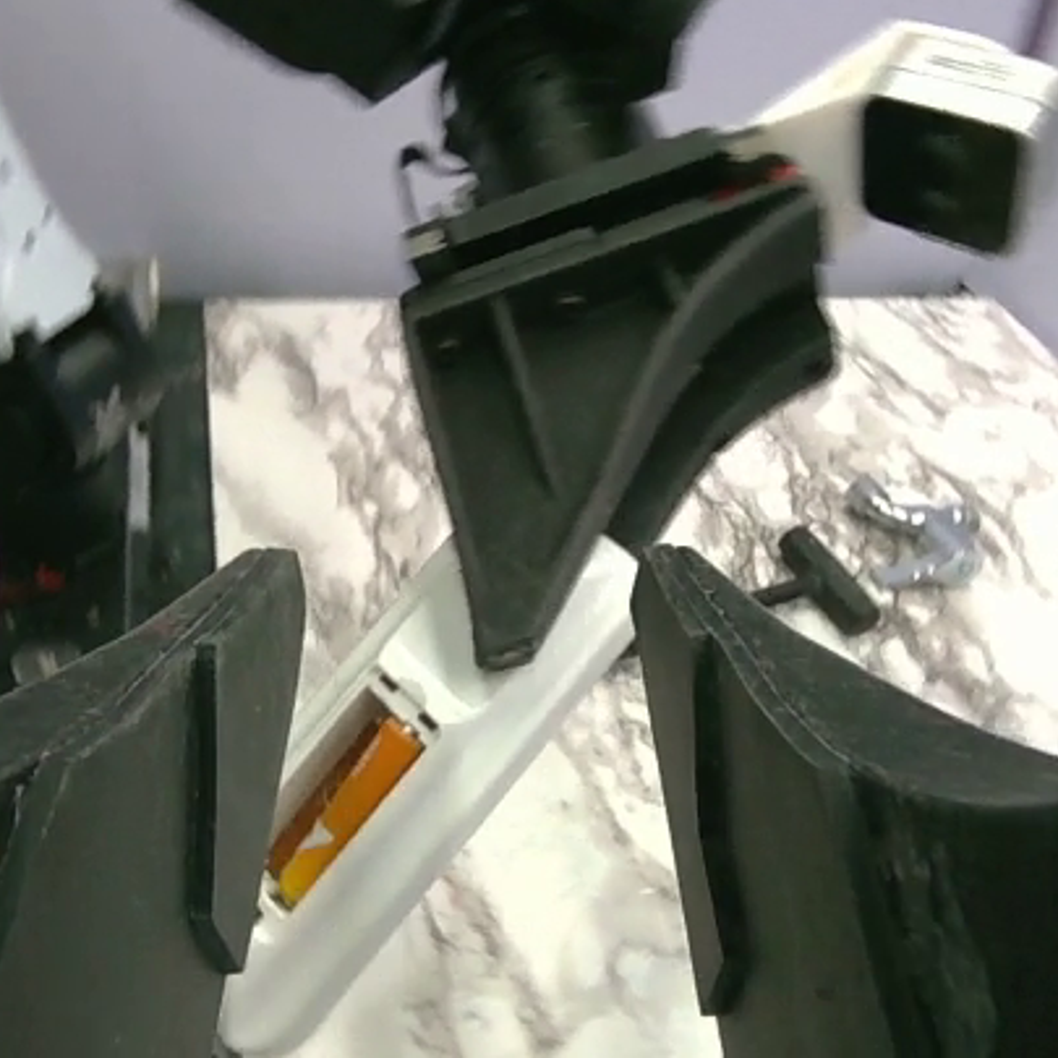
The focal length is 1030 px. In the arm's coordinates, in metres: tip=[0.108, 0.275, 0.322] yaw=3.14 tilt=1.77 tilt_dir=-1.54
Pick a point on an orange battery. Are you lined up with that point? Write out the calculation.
Orange battery: pixel (380, 758)
Going straight down, the gripper lands at: (396, 899)
Gap right in the image ≈ -0.007 m
Gap up in the image ≈ 0.023 m
Image right, in the arm's axes = (cos(yaw), sin(yaw)) = (cos(3.14), sin(3.14)) = (-1.000, 0.002)
Image up, in the arm's axes = (-sin(yaw), cos(yaw)) = (-0.002, -1.000)
Move = gap right · image right + gap up · image up = -0.007 · (-1.000, 0.002) + 0.023 · (-0.002, -1.000) = (0.007, -0.023) m
Goal = tip + move = (0.108, 0.275) + (0.007, -0.023) = (0.115, 0.252) m
Length of the move = √(0.007² + (-0.023)²) = 0.024 m
Lined up (within 0.02 m)? 0.024 ≥ 0.02, so no
